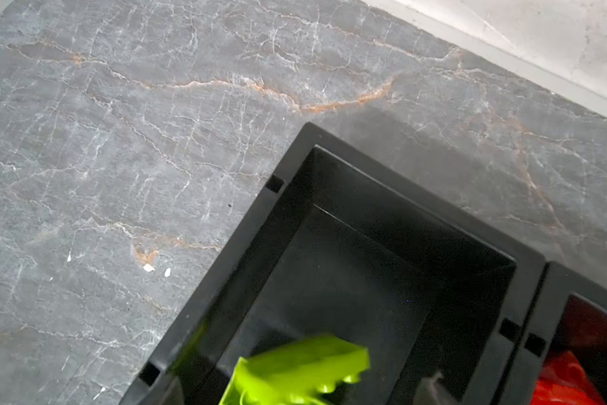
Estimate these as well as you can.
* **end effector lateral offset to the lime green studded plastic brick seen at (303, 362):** Right: 0.3 cm
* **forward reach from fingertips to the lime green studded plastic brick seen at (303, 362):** 5.6 cm
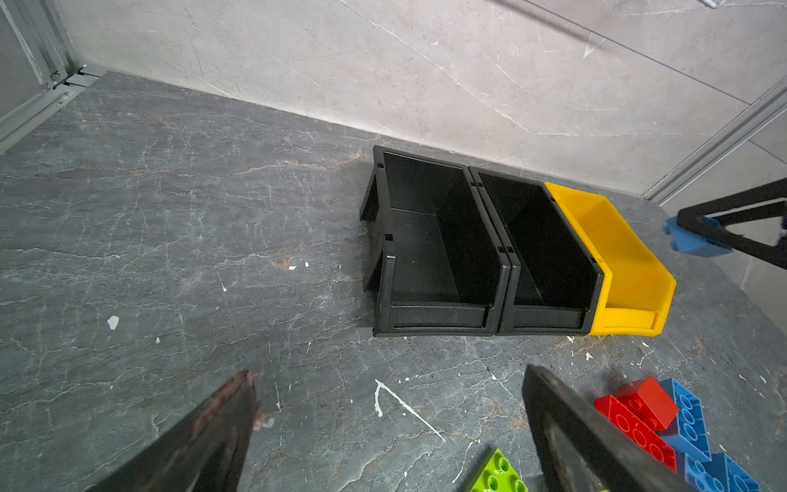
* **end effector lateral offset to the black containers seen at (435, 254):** Right: 5.4 cm
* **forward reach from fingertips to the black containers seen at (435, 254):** 22.7 cm
